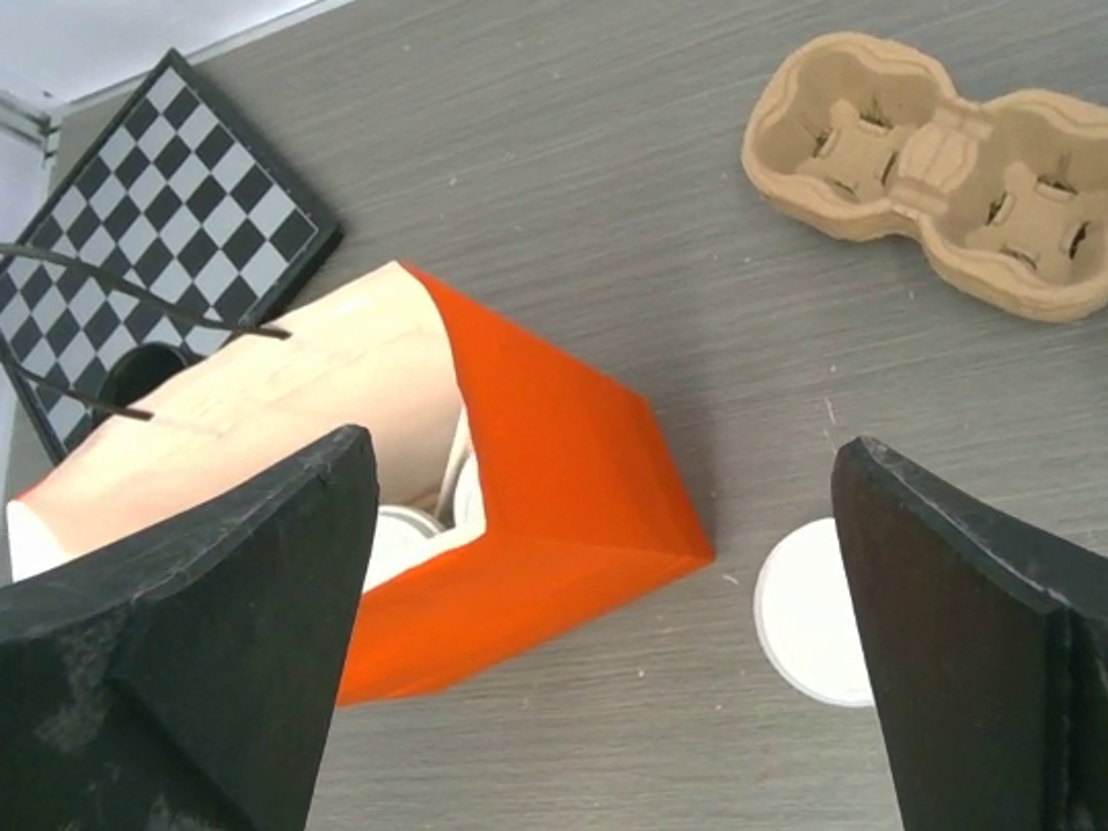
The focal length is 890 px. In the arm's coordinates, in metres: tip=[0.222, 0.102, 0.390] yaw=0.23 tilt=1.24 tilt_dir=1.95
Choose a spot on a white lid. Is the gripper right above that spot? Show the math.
White lid: pixel (803, 614)
Where the gripper would land: (891, 594)
Error right in the picture ≈ -0.040 m
Error up in the picture ≈ -0.012 m
Picture right, in the arm's axes = (cos(yaw), sin(yaw)) = (cos(0.23), sin(0.23)) = (0.974, 0.228)
Picture up, in the arm's axes = (-sin(yaw), cos(yaw)) = (-0.228, 0.974)
Move = error right × picture right + error up × picture up = -0.040 × (0.974, 0.228) + (-0.012) × (-0.228, 0.974) = (-0.036, -0.021) m
New position = tip + move = (0.222, 0.102) + (-0.036, -0.021) = (0.186, 0.081) m
Length of the move = √((-0.036)² + (-0.021)²) = 0.042 m
Lined up (within 0.02 m)? 0.042 ≥ 0.02, so no
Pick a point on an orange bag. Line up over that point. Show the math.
Orange bag: pixel (591, 534)
Where the gripper would land: (891, 594)
Error right in the picture ≈ -0.094 m
Error up in the picture ≈ 0.015 m
Picture right, in the arm's axes = (cos(yaw), sin(yaw)) = (cos(0.23), sin(0.23)) = (0.974, 0.228)
Picture up, in the arm's axes = (-sin(yaw), cos(yaw)) = (-0.228, 0.974)
Move = error right × picture right + error up × picture up = -0.094 × (0.974, 0.228) + 0.015 × (-0.228, 0.974) = (-0.095, -0.007) m
New position = tip + move = (0.222, 0.102) + (-0.095, -0.007) = (0.127, 0.095) m
Length of the move = √((-0.095)² + (-0.007)²) = 0.095 m
Lined up before the move (within 0.02 m)? 0.095 ≥ 0.02, so no
